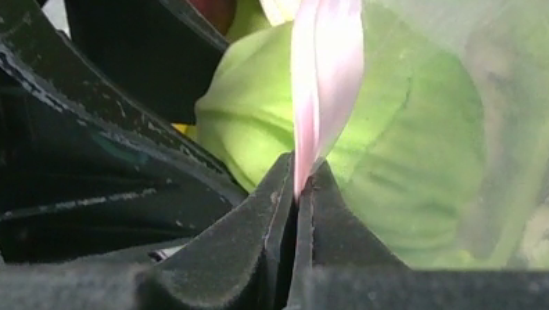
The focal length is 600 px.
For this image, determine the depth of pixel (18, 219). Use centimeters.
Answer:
16.8 cm
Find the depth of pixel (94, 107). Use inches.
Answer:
5.8 in
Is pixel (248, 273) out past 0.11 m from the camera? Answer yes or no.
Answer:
No
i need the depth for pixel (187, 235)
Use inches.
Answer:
7.3 in
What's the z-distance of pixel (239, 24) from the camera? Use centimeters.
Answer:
52.0 cm
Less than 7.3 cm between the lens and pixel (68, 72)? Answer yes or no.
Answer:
No
